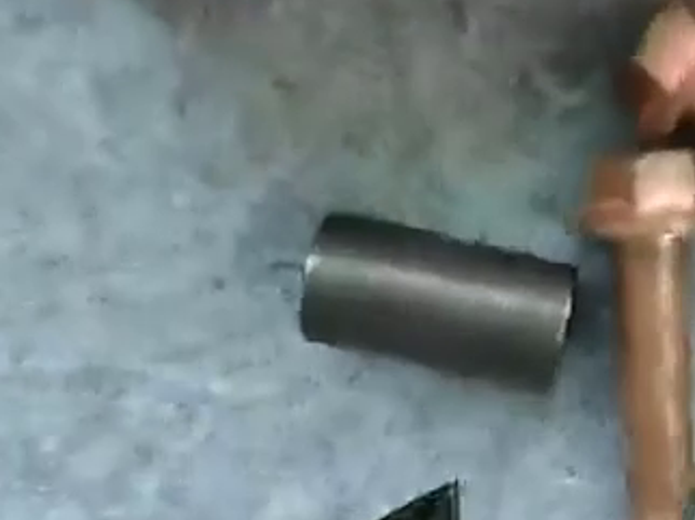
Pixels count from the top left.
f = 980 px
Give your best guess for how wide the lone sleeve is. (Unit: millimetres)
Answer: 16
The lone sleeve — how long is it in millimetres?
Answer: 33
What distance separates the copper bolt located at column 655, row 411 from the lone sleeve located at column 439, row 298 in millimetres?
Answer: 31
